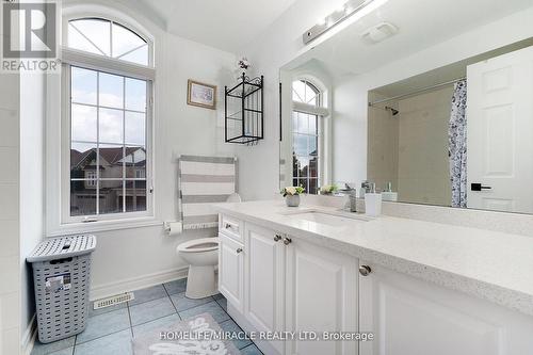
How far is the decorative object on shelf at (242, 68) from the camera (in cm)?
247.5
